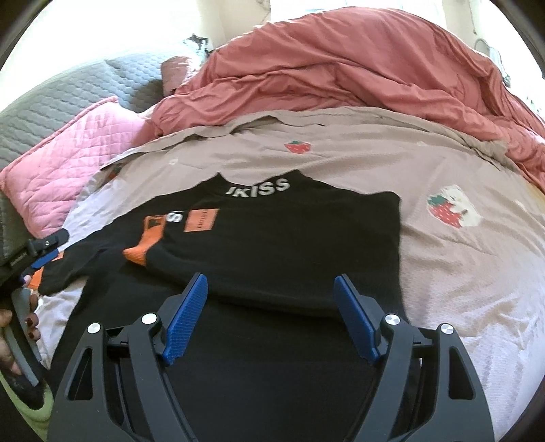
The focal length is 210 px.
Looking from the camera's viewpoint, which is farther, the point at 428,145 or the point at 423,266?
the point at 428,145

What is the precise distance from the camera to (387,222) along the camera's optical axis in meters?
0.203

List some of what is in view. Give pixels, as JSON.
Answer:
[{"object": "beige sheet", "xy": [459, 272]}]

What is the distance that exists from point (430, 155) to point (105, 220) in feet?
2.293

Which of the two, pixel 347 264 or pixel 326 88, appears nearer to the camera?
pixel 347 264

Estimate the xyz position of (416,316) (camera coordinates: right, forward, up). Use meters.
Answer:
(0.129, 0.139, -0.082)

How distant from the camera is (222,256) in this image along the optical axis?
0.733 ft

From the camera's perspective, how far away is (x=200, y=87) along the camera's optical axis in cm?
61.5

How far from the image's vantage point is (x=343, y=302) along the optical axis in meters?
0.097

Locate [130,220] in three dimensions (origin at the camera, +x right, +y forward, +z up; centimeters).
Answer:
(-25.4, 31.7, 0.7)

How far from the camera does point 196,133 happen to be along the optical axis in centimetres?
52.1

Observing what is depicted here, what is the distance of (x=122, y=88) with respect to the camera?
2.353 feet

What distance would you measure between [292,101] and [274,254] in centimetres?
48.6

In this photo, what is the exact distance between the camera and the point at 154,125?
69.2cm

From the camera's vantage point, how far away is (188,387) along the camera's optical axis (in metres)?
0.124

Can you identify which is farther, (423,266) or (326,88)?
(326,88)

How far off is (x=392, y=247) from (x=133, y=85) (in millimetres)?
1325

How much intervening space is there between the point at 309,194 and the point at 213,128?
1.351 ft
